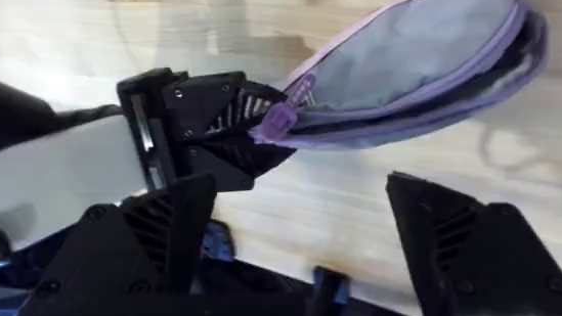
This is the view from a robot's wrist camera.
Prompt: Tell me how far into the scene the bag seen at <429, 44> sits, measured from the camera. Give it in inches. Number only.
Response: 8.1

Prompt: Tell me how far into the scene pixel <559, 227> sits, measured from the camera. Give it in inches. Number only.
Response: 12.0

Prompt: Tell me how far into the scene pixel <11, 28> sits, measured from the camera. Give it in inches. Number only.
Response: 20.2

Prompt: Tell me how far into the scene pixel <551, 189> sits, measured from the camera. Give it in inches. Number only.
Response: 11.5

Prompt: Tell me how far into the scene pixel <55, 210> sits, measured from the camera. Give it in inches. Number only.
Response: 9.2

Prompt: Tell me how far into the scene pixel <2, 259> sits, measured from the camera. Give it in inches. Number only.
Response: 8.0

